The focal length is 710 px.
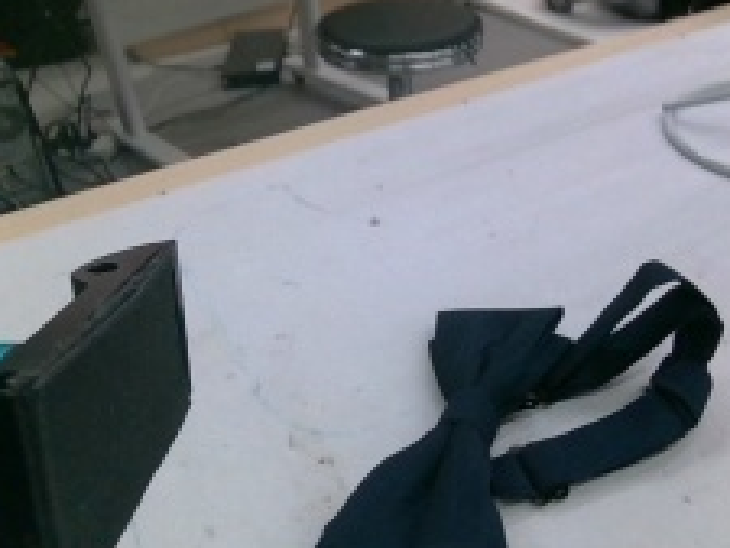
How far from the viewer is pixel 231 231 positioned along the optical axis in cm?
35.4

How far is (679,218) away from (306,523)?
227 mm

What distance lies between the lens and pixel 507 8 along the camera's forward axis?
8.547ft

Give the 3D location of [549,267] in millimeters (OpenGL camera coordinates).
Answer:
(82, 3, -309)

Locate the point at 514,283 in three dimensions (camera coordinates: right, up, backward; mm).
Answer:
(64, -4, -301)

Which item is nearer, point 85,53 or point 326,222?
point 326,222

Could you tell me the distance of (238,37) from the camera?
2.431 m

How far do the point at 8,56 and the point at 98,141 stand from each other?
0.930m

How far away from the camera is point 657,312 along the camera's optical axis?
23.8cm

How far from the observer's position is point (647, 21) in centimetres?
234.9

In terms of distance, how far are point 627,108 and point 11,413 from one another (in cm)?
43.3

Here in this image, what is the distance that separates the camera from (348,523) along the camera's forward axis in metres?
0.201

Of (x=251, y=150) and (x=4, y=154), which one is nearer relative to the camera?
(x=251, y=150)

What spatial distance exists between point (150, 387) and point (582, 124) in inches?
15.01

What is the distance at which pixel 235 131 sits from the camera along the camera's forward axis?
193.5 cm

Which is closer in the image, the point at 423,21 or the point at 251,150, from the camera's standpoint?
the point at 251,150

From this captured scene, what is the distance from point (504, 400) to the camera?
0.236m

